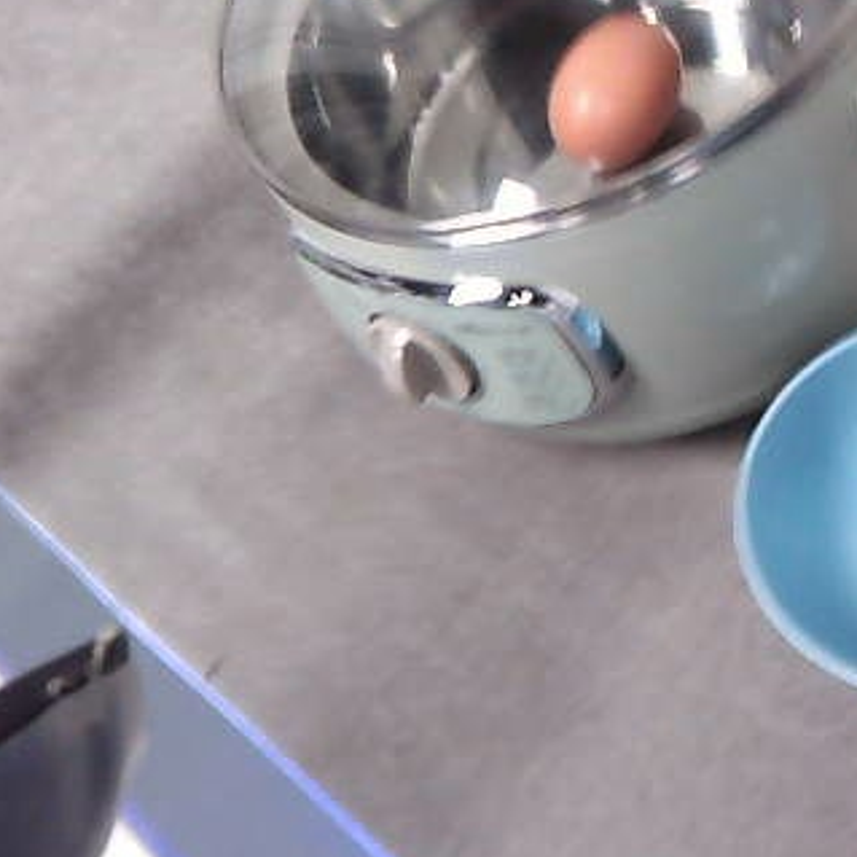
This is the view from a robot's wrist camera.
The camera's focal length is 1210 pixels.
Is the brown egg too wide to be grasped by fingers that can open only to 9.3 cm? Write 1 for yes and 0 for no.
0

With the gripper camera fixed, should the brown egg be shifted right or left to centre it horizontally?
left

